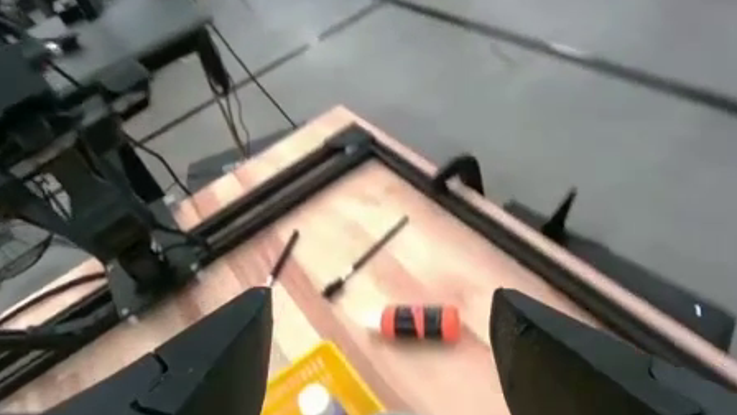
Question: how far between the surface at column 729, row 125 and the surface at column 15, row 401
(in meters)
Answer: 2.20

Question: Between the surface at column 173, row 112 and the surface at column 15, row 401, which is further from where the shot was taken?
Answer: surface at column 173, row 112

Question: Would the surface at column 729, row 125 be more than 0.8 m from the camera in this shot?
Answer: yes

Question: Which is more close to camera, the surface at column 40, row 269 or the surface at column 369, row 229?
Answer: surface at column 369, row 229

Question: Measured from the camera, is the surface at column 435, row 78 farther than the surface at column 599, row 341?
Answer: yes

